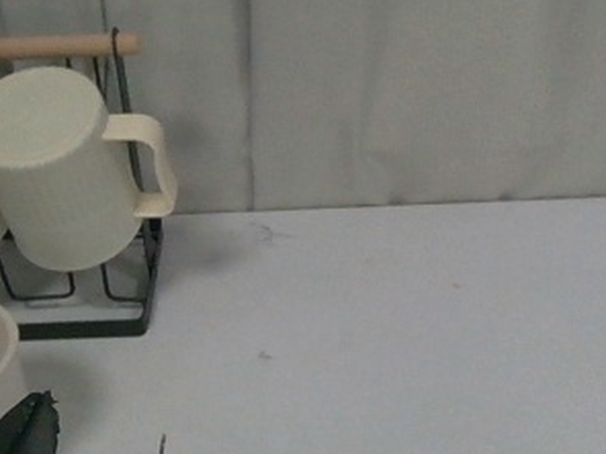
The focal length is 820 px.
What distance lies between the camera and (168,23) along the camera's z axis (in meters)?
0.54

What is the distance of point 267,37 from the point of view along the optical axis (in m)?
0.55

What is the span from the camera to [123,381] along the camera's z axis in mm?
486

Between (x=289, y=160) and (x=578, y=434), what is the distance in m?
0.29

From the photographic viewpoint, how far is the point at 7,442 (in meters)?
0.09

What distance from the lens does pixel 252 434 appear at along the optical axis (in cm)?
44.8

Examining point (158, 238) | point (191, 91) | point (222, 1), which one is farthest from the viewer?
point (158, 238)

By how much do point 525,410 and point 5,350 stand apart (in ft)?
0.93

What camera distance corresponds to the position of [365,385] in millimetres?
481

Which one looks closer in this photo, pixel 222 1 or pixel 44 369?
pixel 44 369

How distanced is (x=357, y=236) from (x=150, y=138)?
0.22 m

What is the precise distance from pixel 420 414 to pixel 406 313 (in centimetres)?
9.1

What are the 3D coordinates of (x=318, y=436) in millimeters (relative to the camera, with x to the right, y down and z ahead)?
(8, 114, 446)

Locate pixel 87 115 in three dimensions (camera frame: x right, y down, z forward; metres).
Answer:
(-0.115, -0.060, 0.432)

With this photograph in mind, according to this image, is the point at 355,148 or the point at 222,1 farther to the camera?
the point at 355,148

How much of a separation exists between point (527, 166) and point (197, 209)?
0.856 feet

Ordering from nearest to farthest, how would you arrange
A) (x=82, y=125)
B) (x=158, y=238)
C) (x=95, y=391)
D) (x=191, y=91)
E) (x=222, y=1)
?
(x=82, y=125), (x=95, y=391), (x=222, y=1), (x=191, y=91), (x=158, y=238)

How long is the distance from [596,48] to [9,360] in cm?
44.5

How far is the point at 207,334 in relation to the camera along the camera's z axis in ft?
1.71

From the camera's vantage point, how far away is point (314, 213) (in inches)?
25.57

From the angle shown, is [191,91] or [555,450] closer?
[555,450]

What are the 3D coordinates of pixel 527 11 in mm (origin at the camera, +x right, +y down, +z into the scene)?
(153, -148, 557)

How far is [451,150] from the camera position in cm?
62.5
